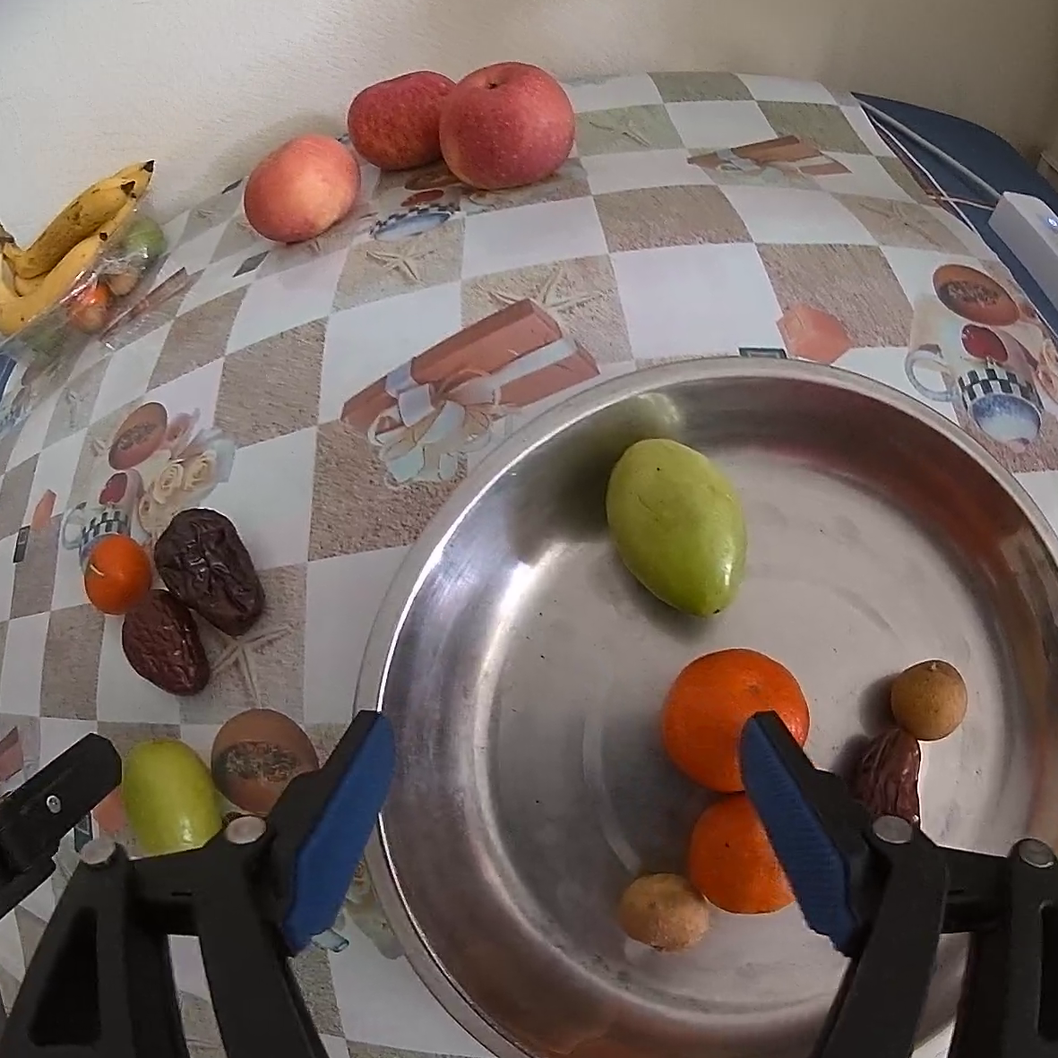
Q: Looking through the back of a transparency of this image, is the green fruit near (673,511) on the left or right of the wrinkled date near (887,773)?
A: Right
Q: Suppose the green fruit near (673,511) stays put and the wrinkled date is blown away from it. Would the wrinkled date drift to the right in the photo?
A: Yes
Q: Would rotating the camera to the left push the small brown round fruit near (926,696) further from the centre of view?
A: Yes
